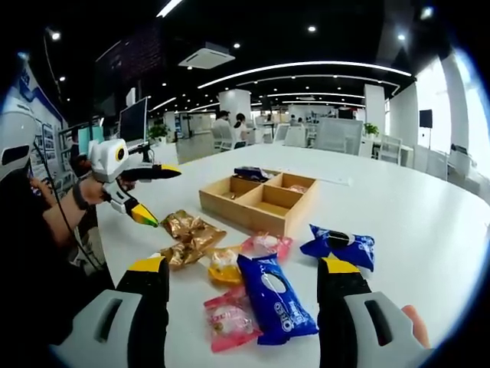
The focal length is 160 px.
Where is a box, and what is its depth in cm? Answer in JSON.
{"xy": [260, 198], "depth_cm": 35.8}
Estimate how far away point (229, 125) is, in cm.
319.7
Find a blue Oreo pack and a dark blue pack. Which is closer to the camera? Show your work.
Blue Oreo pack: pixel (276, 296), depth ≈ 12.2 cm
Dark blue pack: pixel (251, 174), depth ≈ 38.4 cm
Compare the depths: 12.2 < 38.4
Answer: blue Oreo pack
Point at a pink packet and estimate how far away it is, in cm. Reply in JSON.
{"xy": [230, 318], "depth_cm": 11.1}
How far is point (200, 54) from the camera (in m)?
2.237
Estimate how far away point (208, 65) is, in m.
2.905
